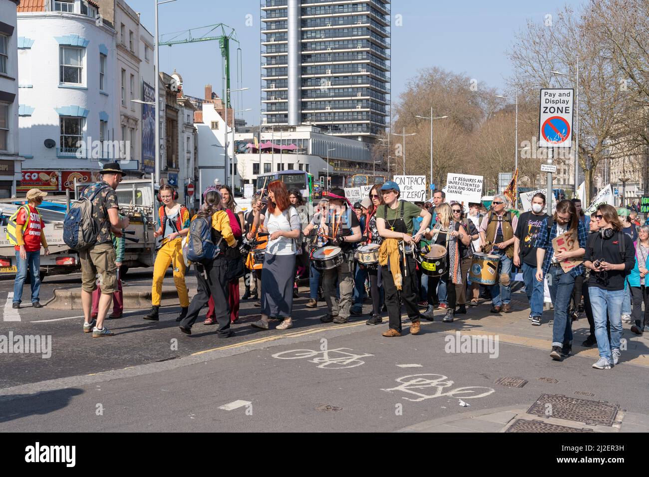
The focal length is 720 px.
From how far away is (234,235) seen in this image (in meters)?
9.47

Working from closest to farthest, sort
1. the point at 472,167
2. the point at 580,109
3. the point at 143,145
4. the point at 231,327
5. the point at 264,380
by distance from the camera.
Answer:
the point at 264,380 → the point at 231,327 → the point at 580,109 → the point at 143,145 → the point at 472,167

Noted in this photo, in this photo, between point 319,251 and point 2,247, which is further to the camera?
point 2,247

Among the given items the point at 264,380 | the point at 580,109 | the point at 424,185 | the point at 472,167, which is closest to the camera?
the point at 264,380

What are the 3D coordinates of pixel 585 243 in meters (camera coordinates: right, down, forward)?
(3.05, 0.06, 8.45)

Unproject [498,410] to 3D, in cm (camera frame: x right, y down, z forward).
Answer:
(147, 145, 612)

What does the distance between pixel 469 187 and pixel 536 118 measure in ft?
75.4

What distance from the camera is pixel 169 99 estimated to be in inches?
2542

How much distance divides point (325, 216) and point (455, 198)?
886 cm

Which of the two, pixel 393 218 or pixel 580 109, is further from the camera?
pixel 580 109

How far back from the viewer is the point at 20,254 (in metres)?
11.5

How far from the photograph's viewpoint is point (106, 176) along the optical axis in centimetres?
909

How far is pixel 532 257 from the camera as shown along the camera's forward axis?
11.4 meters

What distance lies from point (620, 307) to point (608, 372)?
0.76m

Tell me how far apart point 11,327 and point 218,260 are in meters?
3.03

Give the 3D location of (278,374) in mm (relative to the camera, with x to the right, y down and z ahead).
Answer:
(-464, 1367, 7281)

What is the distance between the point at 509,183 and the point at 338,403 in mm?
27244

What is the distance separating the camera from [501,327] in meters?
10.6

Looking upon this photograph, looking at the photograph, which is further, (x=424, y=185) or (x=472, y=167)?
(x=472, y=167)

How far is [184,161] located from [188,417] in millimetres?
69122

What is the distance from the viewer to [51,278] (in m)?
16.9

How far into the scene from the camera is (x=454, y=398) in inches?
258

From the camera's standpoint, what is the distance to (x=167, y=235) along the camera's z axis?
9945 millimetres
